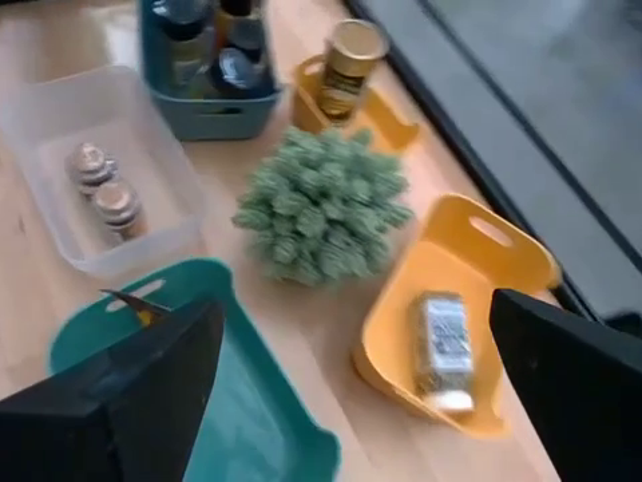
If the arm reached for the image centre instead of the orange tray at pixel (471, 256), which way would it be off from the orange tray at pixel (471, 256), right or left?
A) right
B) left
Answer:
B
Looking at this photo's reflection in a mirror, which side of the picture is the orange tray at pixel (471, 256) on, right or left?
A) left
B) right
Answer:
A
